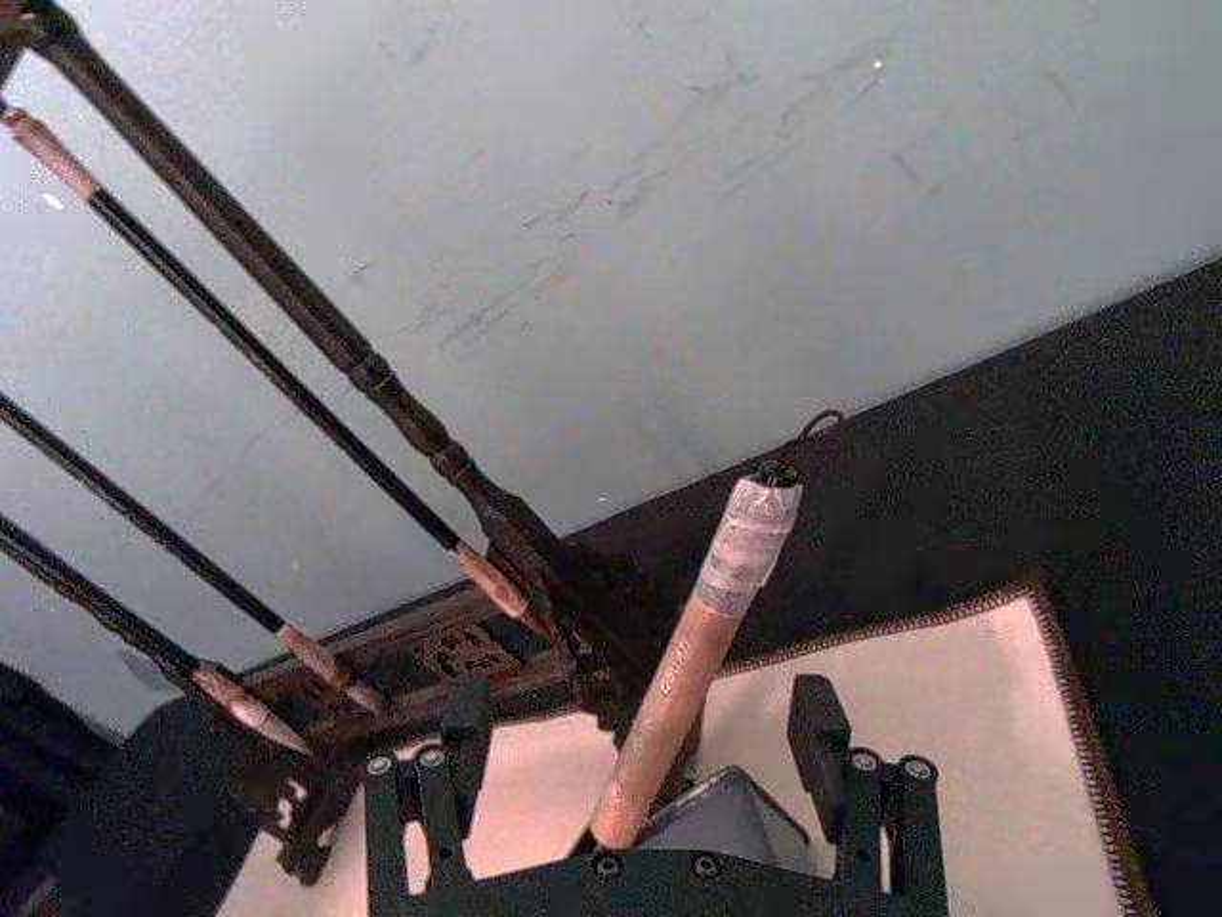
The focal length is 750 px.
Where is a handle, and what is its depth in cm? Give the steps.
Position in the image: (707, 612)
Endpoints: (637, 716), (682, 736)
Apparent size = sqrt((682 - 637)^2 + (736 - 716)^2) = 49 px
Physical size ≈ 1.2 cm
Distance from the camera = focal length * physical size / apparent size = 750 * 1.2 / 49 = 18.4 cm
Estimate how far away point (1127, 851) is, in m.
0.201
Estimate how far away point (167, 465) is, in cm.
58.8
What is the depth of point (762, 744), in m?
0.302
